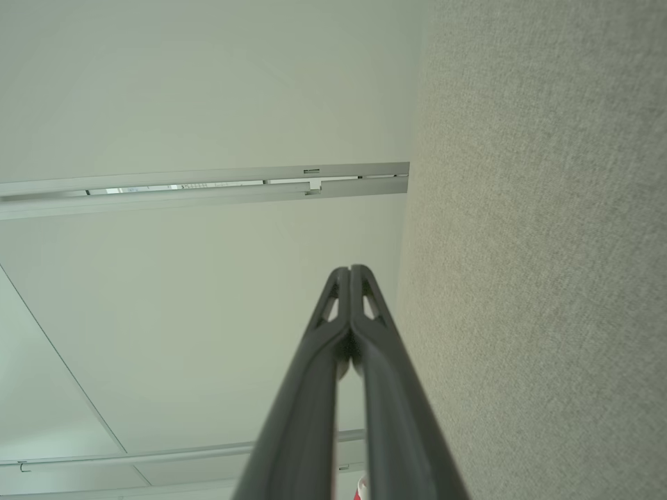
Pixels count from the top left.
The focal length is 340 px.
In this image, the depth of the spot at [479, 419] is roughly 25.5 centimeters.
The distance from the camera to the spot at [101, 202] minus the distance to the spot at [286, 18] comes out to 11.5 centimeters.
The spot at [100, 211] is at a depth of 73.5 centimeters.
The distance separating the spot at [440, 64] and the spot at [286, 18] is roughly 42.3 centimeters.
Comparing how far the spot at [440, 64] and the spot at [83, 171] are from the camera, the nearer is the spot at [440, 64].
